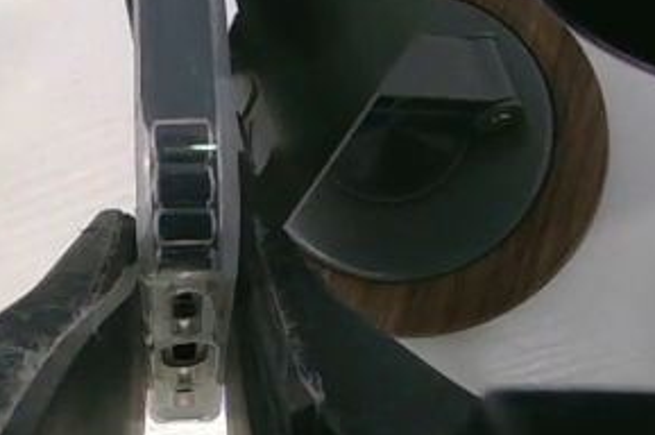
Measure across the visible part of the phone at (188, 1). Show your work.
Physical size: about 1.1 cm
Opposite edges: (132, 3), (222, 1)
Apparent size = sqrt((222 - 132)^2 + (3 - 1)^2) = 90 px
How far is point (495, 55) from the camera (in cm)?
22.5
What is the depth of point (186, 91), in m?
0.110
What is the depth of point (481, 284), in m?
0.218
